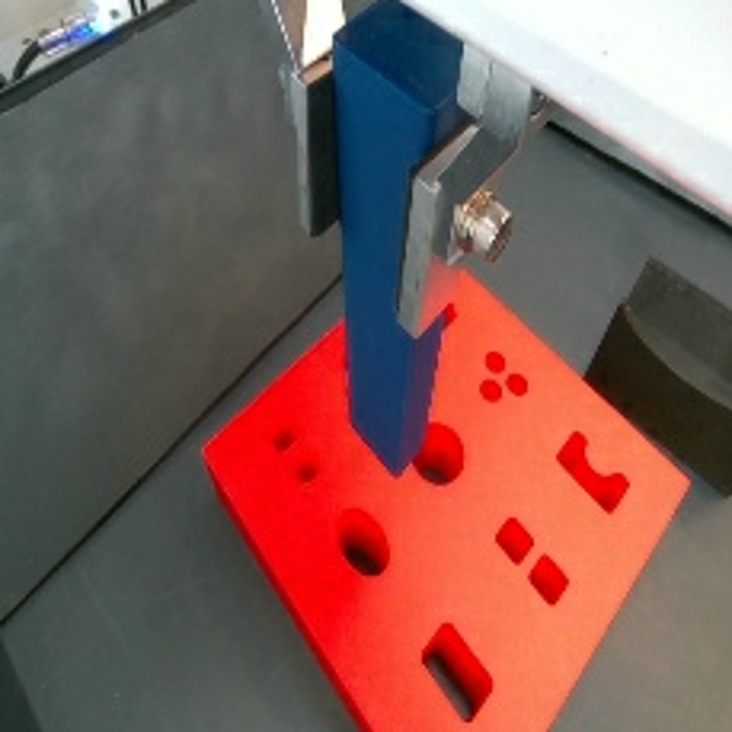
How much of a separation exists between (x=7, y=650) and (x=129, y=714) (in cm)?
9.2

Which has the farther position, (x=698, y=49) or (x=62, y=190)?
(x=62, y=190)

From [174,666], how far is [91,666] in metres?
0.054

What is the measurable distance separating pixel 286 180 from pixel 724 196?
399mm

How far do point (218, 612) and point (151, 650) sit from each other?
0.045 m

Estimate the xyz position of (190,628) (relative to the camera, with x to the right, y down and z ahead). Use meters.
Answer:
(-0.117, 0.131, 0.328)

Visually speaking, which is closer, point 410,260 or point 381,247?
point 410,260

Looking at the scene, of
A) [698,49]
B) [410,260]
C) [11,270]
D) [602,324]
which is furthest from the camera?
[602,324]

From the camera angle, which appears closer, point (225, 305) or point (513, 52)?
point (513, 52)

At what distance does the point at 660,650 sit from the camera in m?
0.336

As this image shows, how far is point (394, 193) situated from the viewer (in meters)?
0.136

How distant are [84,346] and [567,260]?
0.429 m

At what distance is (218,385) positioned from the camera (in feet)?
1.319

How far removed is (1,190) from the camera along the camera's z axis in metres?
0.313

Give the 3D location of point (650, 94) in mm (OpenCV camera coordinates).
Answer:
(36, -26, 64)

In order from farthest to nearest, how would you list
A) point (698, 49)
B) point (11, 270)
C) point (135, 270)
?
point (135, 270) → point (11, 270) → point (698, 49)

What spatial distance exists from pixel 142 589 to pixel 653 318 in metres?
0.448

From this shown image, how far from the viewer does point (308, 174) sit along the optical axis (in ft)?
0.480

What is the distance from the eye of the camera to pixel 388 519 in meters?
0.316

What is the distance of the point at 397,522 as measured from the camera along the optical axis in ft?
1.034

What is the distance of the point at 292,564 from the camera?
0.300 metres

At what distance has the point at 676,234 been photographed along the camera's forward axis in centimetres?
51.7

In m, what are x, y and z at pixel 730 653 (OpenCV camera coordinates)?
(0.236, 0.140, 0.337)
